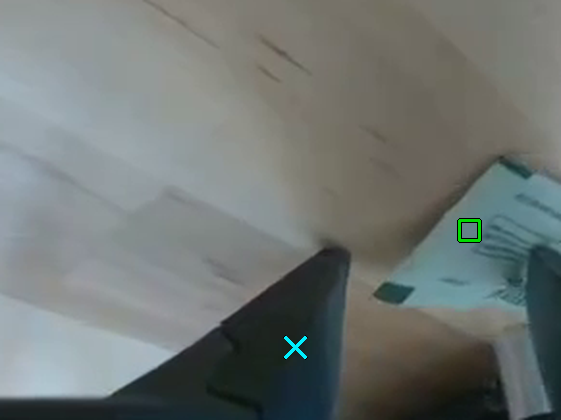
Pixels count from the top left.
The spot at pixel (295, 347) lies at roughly 7.3 centimetres from the camera.
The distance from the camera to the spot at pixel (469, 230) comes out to 10.0 centimetres.
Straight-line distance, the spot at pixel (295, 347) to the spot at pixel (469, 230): 4.2 centimetres.
